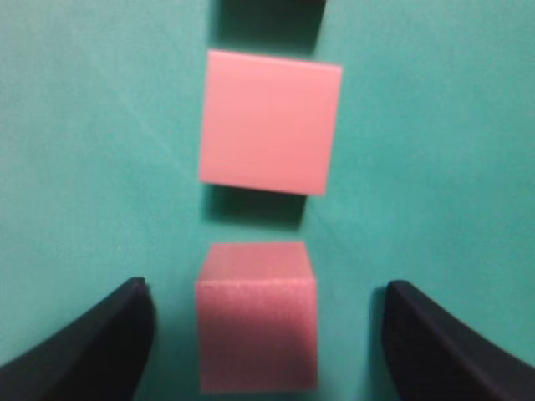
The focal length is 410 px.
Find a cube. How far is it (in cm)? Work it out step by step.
Position in the image: (258, 334)
Opposite edges: (198, 318), (316, 316)
Apparent span = √((316 − 198)² + (318 − 316)²) = 118 px
Real span ≈ 2.9 cm
Depth = focal length × real span ÷ apparent span = 410 × 2.9 ÷ 118 = 10.1 cm
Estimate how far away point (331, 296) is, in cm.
13.1
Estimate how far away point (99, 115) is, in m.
0.12
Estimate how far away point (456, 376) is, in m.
0.08
